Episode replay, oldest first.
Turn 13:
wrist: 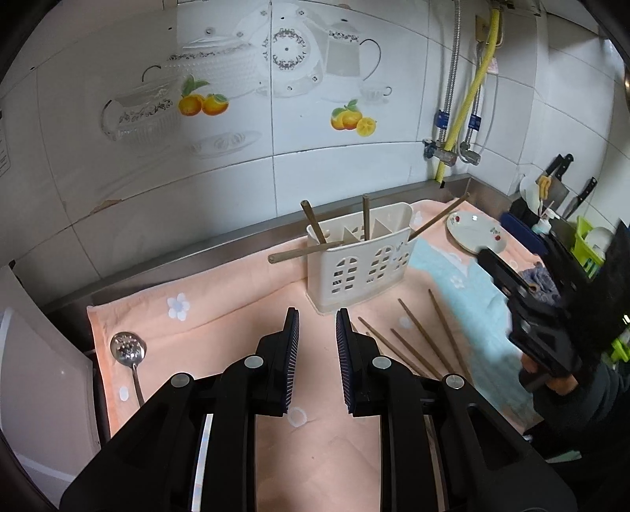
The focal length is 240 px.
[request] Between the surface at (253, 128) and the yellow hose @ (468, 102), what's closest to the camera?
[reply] the surface at (253, 128)
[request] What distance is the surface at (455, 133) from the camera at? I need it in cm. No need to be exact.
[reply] ~48cm
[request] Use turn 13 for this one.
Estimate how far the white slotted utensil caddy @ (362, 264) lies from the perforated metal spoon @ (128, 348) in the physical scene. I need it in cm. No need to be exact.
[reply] ~40cm
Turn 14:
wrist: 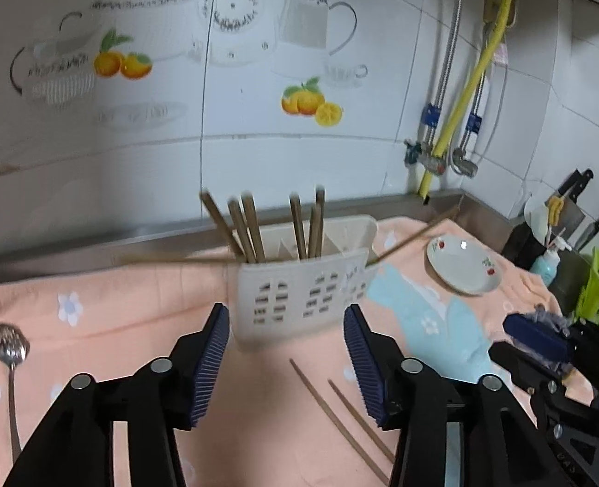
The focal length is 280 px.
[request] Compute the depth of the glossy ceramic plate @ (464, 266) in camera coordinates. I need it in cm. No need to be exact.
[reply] ~55cm
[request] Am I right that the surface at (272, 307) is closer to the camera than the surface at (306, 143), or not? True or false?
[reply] true
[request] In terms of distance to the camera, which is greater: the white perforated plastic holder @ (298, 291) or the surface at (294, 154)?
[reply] the surface at (294, 154)
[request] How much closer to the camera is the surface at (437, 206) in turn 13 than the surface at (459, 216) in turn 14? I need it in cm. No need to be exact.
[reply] 10cm
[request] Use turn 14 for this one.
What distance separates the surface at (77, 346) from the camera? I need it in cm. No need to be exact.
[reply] ~27cm
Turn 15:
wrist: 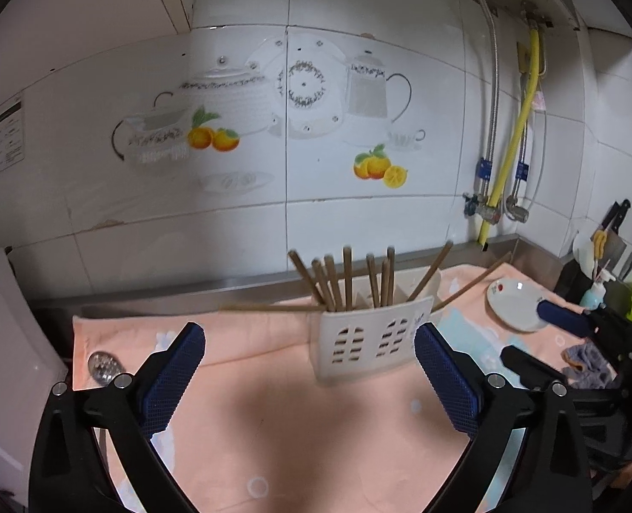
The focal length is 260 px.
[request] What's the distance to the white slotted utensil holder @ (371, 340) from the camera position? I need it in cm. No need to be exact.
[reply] ~31cm
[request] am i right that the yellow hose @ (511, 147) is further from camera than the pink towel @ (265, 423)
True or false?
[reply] true
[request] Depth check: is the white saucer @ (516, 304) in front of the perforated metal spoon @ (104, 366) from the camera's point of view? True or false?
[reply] false
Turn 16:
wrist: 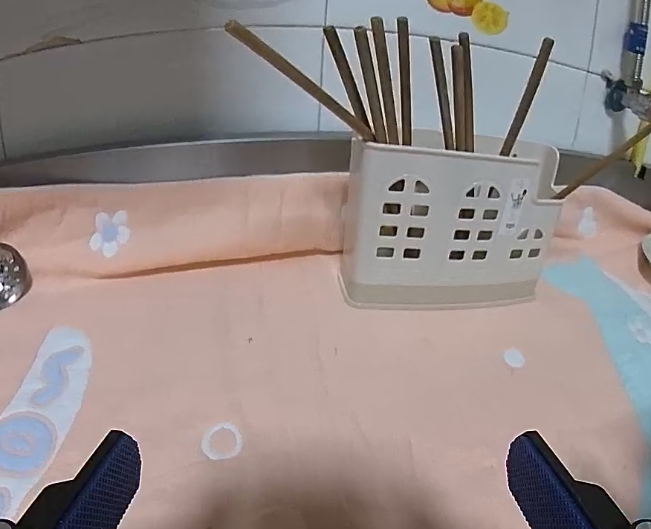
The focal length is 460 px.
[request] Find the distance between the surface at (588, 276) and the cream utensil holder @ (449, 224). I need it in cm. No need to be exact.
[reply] ~24cm
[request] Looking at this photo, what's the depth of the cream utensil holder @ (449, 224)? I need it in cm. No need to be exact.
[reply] ~36cm
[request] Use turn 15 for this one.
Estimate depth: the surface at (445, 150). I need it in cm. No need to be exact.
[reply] ~40cm
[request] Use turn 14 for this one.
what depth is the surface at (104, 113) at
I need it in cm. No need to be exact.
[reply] ~23cm
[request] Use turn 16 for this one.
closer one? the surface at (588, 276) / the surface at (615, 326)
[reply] the surface at (615, 326)
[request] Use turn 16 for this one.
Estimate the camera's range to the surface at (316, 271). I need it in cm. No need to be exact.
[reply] ~43cm
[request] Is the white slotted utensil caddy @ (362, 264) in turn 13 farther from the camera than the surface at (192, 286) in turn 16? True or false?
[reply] false
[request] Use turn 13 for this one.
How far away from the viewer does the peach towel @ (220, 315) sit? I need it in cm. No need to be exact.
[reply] ~37cm
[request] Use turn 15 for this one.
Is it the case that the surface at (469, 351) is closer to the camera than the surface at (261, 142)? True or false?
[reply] false
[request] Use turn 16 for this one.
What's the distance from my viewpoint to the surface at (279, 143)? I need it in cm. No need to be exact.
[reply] ~42cm
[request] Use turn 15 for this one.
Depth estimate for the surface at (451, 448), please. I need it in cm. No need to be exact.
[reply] ~24cm
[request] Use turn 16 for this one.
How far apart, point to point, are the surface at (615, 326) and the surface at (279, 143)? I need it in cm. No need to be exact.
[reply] ~37cm
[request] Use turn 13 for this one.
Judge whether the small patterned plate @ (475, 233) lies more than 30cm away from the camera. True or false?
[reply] true
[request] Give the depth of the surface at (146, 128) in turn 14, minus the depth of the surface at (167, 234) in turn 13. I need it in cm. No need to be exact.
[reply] -5cm
